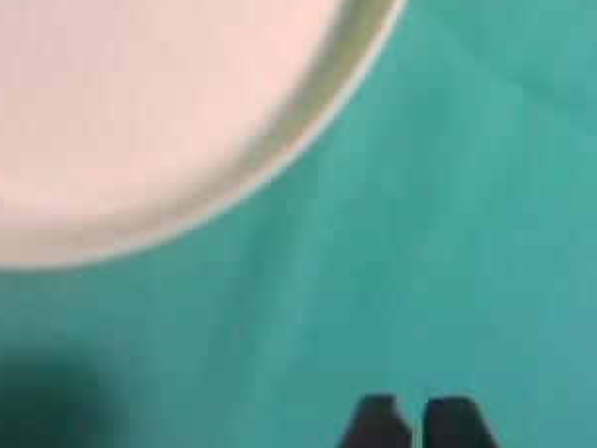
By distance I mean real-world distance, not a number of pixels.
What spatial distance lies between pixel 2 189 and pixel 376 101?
0.292 ft

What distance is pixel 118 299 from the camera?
247 millimetres

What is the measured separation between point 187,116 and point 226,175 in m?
0.017

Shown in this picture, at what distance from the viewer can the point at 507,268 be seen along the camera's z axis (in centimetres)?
23.3

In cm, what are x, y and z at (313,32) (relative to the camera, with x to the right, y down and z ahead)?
(0.3, -4.6, 23.1)

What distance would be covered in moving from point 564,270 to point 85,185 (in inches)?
4.58

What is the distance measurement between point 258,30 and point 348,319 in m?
0.073

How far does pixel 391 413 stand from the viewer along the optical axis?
0.358 feet

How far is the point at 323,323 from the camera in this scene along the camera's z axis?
0.783 feet

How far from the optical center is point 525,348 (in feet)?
0.764

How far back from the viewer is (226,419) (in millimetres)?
244

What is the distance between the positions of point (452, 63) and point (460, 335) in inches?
2.63

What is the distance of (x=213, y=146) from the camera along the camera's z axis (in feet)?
0.766

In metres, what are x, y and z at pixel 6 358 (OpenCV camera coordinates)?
(-0.070, 0.033, 0.250)

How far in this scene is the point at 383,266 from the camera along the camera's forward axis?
236 mm

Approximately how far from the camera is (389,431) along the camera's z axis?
0.104 meters

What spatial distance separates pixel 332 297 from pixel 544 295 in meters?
0.052

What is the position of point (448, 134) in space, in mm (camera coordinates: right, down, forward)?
(37, -22, 234)
